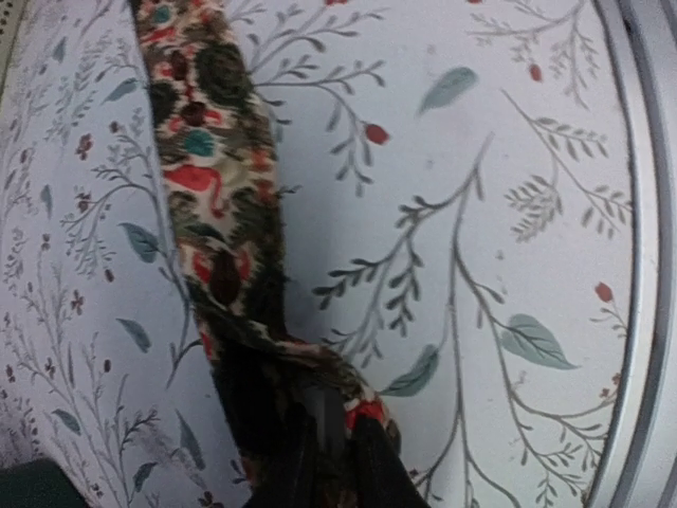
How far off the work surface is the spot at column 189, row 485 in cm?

approximately 0.0 cm

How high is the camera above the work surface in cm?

approximately 12.7 cm

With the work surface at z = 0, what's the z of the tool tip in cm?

approximately 3.4 cm

